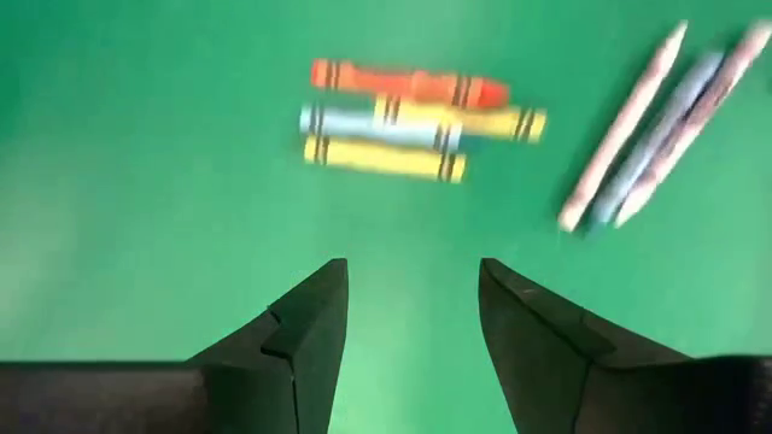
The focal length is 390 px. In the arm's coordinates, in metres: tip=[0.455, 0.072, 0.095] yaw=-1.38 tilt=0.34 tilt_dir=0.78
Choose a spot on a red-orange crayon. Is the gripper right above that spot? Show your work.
Red-orange crayon: at (467, 92)
Going straight down, the gripper lands at: (439, 236)
Gap right in the image ≈ 0.012 m
Gap up in the image ≈ 0.068 m
Image right, in the arm's axes = (cos(yaw), sin(yaw)) = (cos(-1.38), sin(-1.38)) = (0.190, -0.982)
Image up, in the arm's axes = (-sin(yaw), cos(yaw)) = (0.982, 0.190)
Move = gap right × image right + gap up × image up = 0.012 × (0.190, -0.982) + 0.068 × (0.982, 0.190) = (0.069, 0.001) m
Goal = tip + move = (0.455, 0.072) + (0.069, 0.001) = (0.524, 0.073) m
Distance to move = √(0.069² + 0.001²) = 0.069 m
Lined up (within 0.02 m)? 0.069 ≥ 0.02, so no
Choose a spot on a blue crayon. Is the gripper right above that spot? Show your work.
Blue crayon: at (688, 92)
Going straight down, the gripper lands at: (439, 236)
Gap right in the image ≈ 0.104 m
Gap up in the image ≈ 0.065 m
Image right, in the arm's axes = (cos(yaw), sin(yaw)) = (cos(-1.38), sin(-1.38)) = (0.190, -0.982)
Image up, in the arm's axes = (-sin(yaw), cos(yaw)) = (0.982, 0.190)
Move = gap right × image right + gap up × image up = 0.104 × (0.190, -0.982) + 0.065 × (0.982, 0.190) = (0.084, -0.090) m
Goal = tip + move = (0.455, 0.072) + (0.084, -0.090) = (0.539, -0.018) m
Distance to move = √(0.084² + (-0.090)²) = 0.123 m
Lined up (within 0.02 m)? 0.123 ≥ 0.02, so no
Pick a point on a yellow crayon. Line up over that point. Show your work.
Yellow crayon: at (357, 154)
Going straight down, the gripper lands at: (439, 236)
Gap right in the image ≈ -0.039 m
Gap up in the image ≈ 0.040 m
Image right, in the arm's axes = (cos(yaw), sin(yaw)) = (cos(-1.38), sin(-1.38)) = (0.190, -0.982)
Image up, in the arm's axes = (-sin(yaw), cos(yaw)) = (0.982, 0.190)
Move = gap right × image right + gap up × image up = -0.039 × (0.190, -0.982) + 0.040 × (0.982, 0.190) = (0.032, 0.046) m
Goal = tip + move = (0.455, 0.072) + (0.032, 0.046) = (0.487, 0.118) m
Distance to move = √(0.032² + 0.046²) = 0.056 m
Lined up before moving (within 0.02 m)? 0.056 ≥ 0.02, so no
